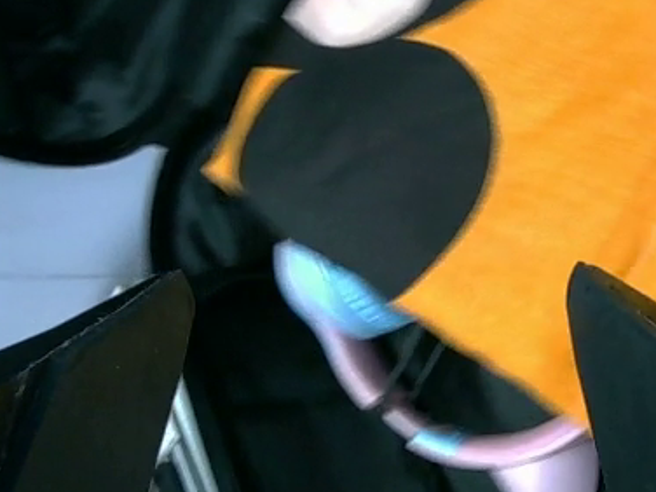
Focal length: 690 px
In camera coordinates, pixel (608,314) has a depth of 12 centimetres.
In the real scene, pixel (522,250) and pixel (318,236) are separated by 10 centimetres, point to point.
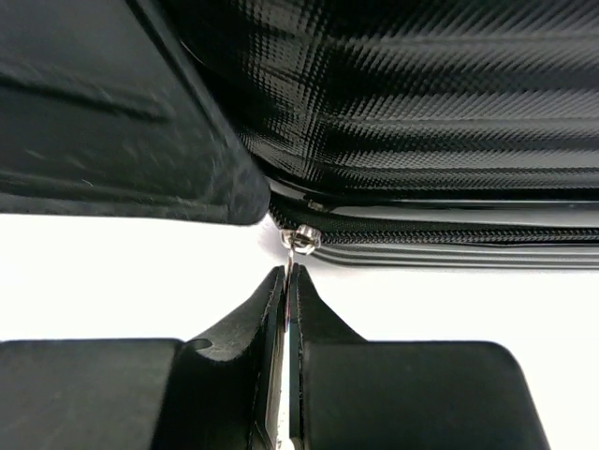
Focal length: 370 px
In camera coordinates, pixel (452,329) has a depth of 21 centimetres.
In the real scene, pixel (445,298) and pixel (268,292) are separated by 14 centimetres, point to point.
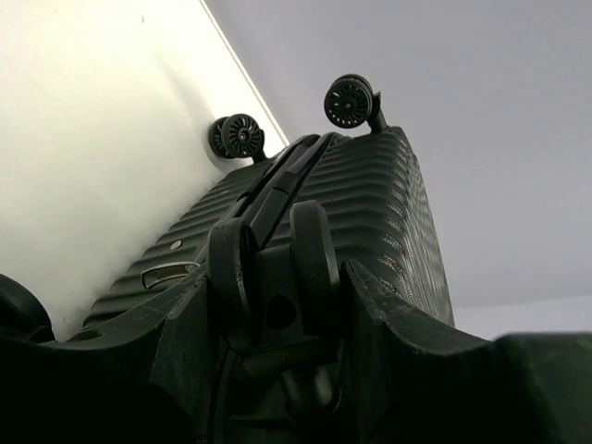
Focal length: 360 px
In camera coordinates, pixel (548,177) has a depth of 64 centimetres.
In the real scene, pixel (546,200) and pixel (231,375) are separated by 73 centimetres, point to point.
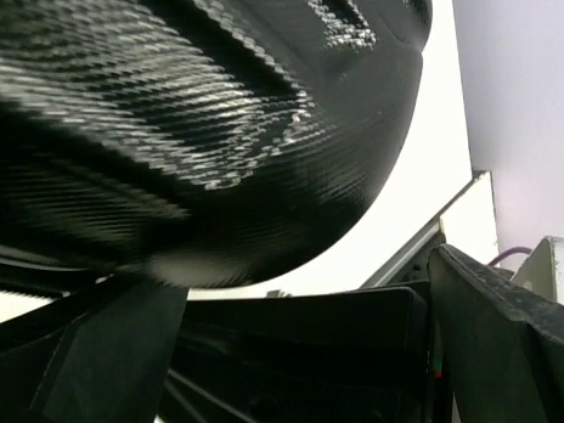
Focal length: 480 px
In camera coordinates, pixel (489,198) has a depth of 74 centimetres.
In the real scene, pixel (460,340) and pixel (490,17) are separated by 68 centimetres, point to point.
